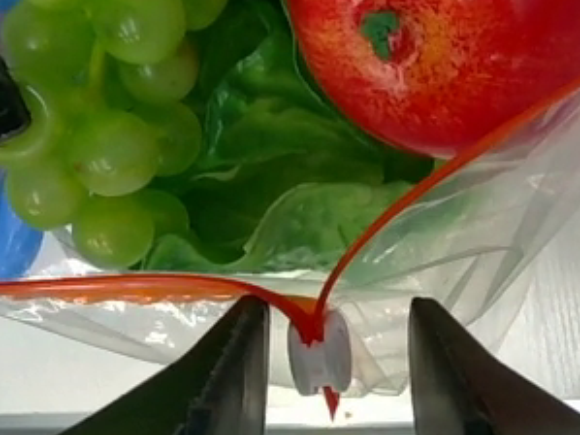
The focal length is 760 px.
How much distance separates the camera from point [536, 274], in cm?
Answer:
33.6 cm
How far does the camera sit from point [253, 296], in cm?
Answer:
14.5 cm
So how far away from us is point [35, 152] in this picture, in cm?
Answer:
16.0 cm
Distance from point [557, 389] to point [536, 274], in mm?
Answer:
56 mm
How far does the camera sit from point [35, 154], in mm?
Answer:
160 mm
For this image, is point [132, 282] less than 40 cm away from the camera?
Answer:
Yes
